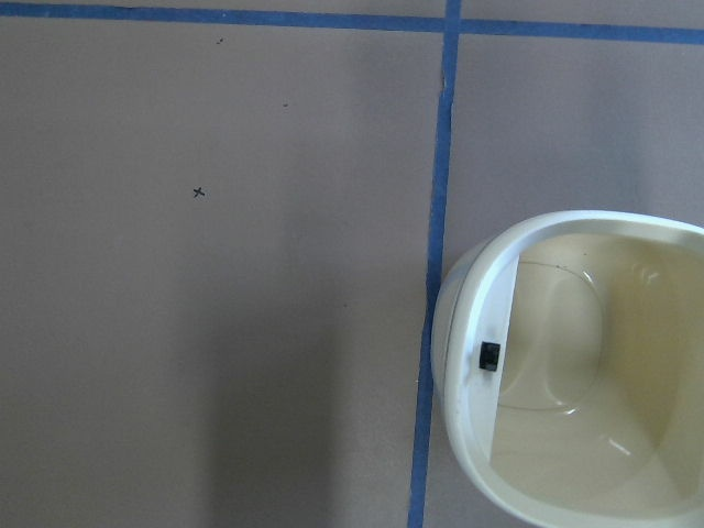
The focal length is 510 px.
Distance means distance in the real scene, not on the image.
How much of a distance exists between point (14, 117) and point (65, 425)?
0.22 meters

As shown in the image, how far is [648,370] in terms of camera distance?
0.30 meters

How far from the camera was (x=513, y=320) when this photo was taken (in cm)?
33.9

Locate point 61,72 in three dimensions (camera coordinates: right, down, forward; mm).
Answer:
(-209, -136, 363)

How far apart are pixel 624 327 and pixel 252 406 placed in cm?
25.1

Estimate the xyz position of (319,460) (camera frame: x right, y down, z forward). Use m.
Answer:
(-0.023, 0.136, 0.348)

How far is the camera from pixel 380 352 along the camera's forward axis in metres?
0.35

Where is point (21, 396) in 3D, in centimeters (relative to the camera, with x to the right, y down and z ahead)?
(-23.7, 9.6, 36.2)

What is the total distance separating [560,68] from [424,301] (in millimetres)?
182

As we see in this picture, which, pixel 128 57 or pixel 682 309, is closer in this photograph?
pixel 682 309

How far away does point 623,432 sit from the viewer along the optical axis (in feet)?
0.97

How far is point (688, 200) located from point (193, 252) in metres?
0.34

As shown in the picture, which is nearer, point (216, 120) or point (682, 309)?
point (682, 309)

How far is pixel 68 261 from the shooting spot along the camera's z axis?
0.36m

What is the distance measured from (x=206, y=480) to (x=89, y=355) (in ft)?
0.39

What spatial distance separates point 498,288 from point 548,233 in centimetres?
3.0

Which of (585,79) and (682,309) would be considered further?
(585,79)

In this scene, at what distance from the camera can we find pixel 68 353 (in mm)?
360

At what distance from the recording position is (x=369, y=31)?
350 millimetres

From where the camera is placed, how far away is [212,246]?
0.35m

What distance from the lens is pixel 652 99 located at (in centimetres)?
33.8
